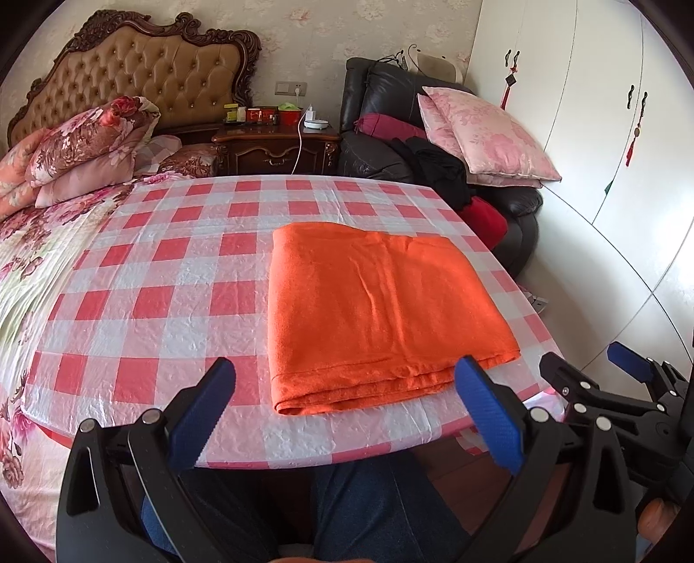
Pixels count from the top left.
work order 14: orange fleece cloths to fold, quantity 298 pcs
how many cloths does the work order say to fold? the work order says to fold 298 pcs.
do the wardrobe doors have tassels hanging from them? yes, there are red tassels hanging from the wardrobe handles.
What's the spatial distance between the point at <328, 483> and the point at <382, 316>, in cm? about 23.9 cm
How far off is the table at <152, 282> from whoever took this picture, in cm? about 30.2 cm
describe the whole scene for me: this is a bedroom seen through a wide-angle lens, with a folded orange cloth lying on a table covered in a checked cloth. behind it are a bed with a tufted headboard, a wooden nightstand and a dark armchair piled with pillows. white wardrobe doors run along the right, and black gripper parts with blue pads reach in from the bottom.
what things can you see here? folded cloth, table, bed, pillows, nightstand, armchair, wardrobe, gripper
